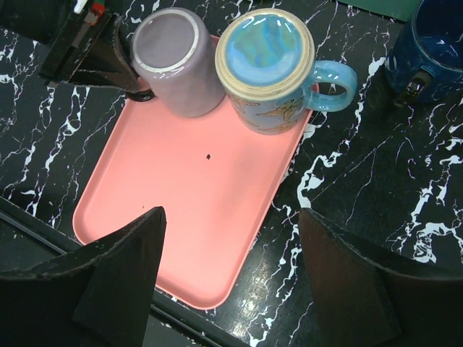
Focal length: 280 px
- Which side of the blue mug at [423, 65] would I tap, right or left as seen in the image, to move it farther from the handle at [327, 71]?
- Left
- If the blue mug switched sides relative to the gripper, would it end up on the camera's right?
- No
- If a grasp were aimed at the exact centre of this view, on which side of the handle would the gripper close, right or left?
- Left
